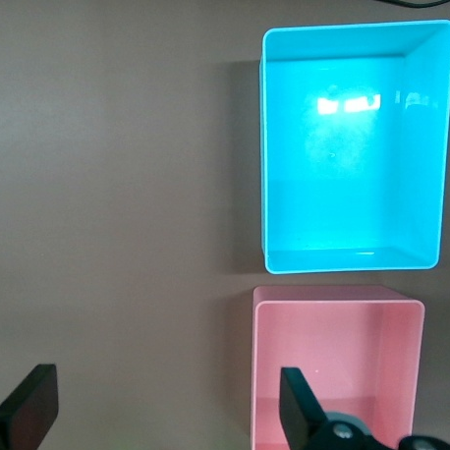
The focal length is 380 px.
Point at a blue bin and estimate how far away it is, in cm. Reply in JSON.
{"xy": [352, 166], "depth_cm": 60.2}
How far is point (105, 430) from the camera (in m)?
0.697
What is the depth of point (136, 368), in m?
0.673
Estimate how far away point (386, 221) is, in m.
0.616
